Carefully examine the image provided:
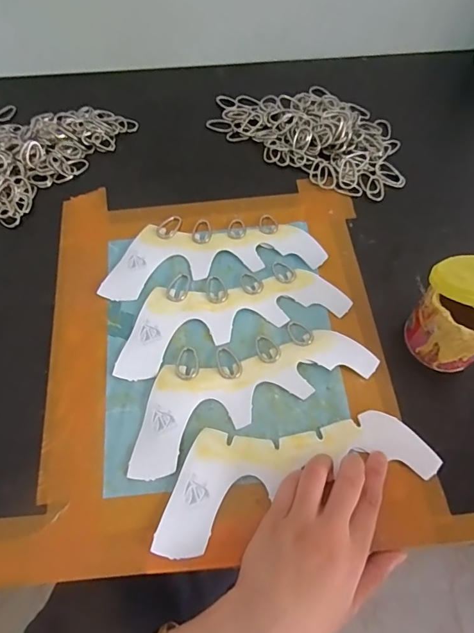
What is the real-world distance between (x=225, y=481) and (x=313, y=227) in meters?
0.268

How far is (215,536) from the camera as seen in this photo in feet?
1.030

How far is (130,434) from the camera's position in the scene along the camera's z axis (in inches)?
13.78

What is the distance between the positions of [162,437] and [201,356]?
0.077 metres

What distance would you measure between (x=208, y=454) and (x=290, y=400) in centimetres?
8.2

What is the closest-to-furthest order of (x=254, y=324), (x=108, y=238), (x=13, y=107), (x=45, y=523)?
(x=45, y=523) < (x=254, y=324) < (x=108, y=238) < (x=13, y=107)

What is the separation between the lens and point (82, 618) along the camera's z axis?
1.443ft

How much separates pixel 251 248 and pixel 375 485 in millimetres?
243

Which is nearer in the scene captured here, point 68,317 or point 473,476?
point 68,317

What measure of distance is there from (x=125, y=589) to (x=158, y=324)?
284mm

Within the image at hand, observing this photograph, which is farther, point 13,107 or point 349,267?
point 13,107

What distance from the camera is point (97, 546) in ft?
1.025

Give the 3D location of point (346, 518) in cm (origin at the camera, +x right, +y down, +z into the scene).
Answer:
(7.3, 13.6, 28.9)

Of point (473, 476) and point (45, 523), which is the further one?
point (473, 476)

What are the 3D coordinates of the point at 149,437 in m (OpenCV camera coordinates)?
(-0.071, 0.098, 0.344)

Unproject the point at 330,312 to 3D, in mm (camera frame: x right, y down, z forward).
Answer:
(88, -4, 404)

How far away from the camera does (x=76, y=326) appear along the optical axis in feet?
1.293

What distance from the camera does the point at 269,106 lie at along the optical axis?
529 millimetres

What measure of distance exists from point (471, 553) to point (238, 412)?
3.010ft

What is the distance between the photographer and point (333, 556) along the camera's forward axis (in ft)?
0.915

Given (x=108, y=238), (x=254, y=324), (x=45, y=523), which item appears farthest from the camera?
(x=108, y=238)

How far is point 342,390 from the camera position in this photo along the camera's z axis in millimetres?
368

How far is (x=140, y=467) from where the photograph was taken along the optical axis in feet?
1.103
